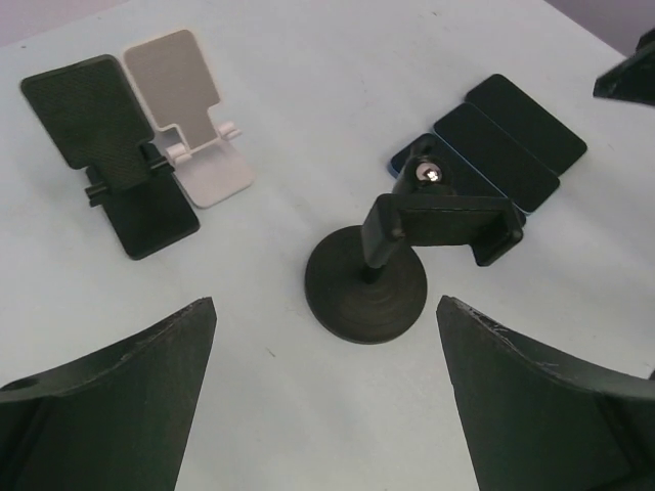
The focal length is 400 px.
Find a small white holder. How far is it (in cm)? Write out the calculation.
Location: (171, 79)
Edge pixels: (153, 40), (229, 197)
Apparent size = √((229 - 153)² + (197 - 40)²) = 174 px
True size ≈ 14.4 cm
Depth = focal length · true size / apparent size = 400 · 14.4 / 174 = 33.1 cm
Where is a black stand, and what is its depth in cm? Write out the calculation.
Location: (85, 104)
Edge pixels: (65, 68), (159, 248)
Apparent size = √((159 - 65)² + (248 - 68)²) = 203 px
True size ≈ 15.4 cm
Depth = focal length · true size / apparent size = 400 · 15.4 / 203 = 30.3 cm
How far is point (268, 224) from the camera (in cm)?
38.6
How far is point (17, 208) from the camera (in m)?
0.367
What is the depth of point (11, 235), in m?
0.355
